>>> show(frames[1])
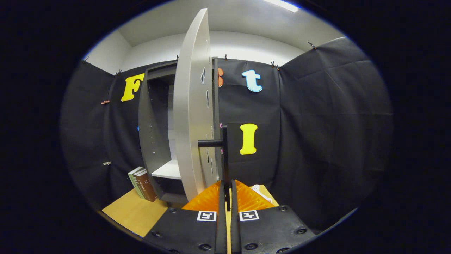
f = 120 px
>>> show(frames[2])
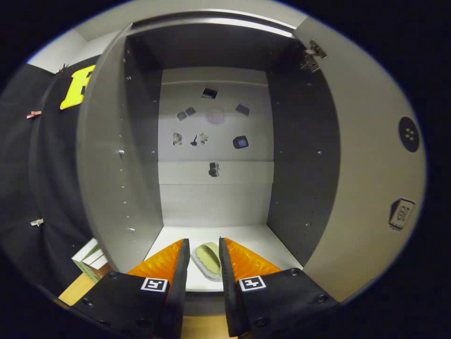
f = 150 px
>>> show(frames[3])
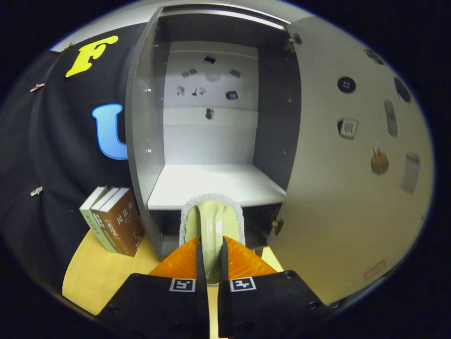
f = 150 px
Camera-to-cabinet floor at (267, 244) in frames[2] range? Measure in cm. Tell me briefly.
Looks like 36.4 cm.
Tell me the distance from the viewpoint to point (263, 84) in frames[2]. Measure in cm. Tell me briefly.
Close to 44.7 cm.
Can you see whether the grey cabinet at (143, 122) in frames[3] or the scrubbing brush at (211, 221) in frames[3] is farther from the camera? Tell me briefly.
The grey cabinet, I'd say.
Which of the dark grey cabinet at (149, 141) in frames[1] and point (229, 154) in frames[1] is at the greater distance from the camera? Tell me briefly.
Point (229, 154) in frames[1], it's more distant.
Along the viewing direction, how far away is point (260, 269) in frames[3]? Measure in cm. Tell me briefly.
Point (260, 269) in frames[3] sits about 7.9 cm away.
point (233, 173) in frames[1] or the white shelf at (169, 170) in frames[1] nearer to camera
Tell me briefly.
The white shelf at (169, 170) in frames[1] is in front.
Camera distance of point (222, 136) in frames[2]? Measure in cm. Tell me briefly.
It's about 44.4 cm away.
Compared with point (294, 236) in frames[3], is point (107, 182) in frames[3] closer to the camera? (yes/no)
No
